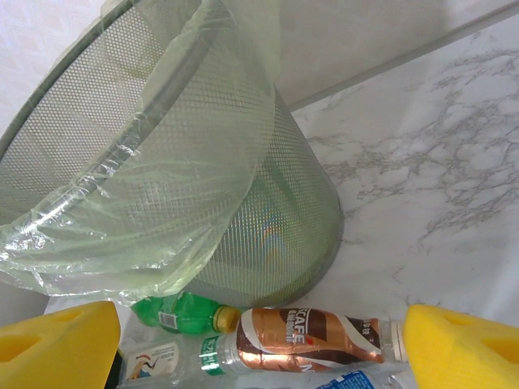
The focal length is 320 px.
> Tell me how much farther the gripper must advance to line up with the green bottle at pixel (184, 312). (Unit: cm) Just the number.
21.8
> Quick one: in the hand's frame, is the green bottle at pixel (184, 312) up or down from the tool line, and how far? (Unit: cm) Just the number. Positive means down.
21.2
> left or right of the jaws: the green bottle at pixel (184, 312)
left
